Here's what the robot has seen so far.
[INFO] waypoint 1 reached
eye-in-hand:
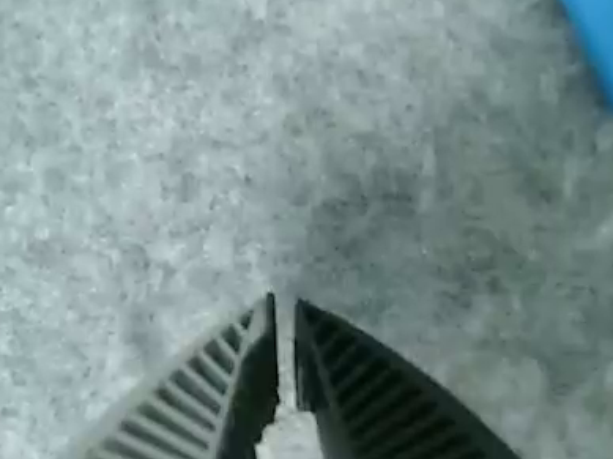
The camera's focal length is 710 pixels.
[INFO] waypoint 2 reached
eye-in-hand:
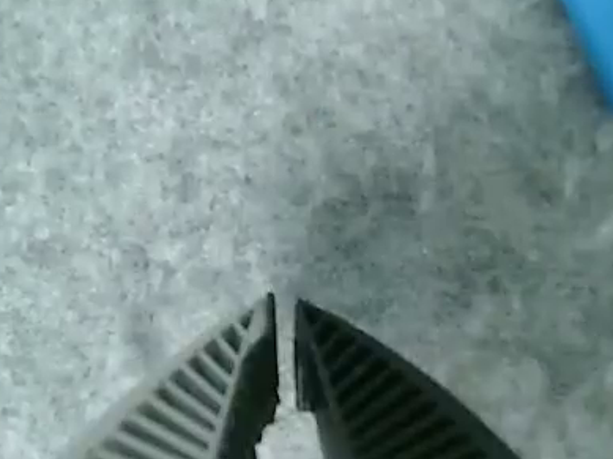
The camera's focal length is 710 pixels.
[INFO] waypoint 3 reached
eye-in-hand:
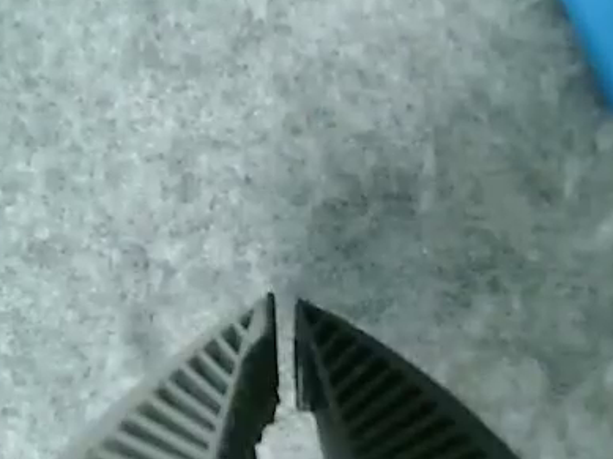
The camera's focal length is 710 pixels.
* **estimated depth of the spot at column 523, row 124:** 119 millimetres.
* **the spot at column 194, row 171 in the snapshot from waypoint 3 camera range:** 132 millimetres.
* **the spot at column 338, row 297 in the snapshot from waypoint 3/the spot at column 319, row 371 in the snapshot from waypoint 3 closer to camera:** The spot at column 319, row 371 in the snapshot from waypoint 3.
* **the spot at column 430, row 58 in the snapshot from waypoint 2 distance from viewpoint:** 121 millimetres.
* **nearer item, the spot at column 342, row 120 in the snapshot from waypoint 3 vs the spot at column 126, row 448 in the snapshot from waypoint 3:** The spot at column 126, row 448 in the snapshot from waypoint 3.
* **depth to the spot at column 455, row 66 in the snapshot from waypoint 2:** 121 millimetres.
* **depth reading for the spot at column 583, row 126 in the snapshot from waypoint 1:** 118 millimetres.
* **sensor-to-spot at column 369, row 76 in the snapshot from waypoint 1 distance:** 124 millimetres.
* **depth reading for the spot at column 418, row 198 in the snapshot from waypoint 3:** 124 millimetres.
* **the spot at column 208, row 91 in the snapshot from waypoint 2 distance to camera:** 130 millimetres.
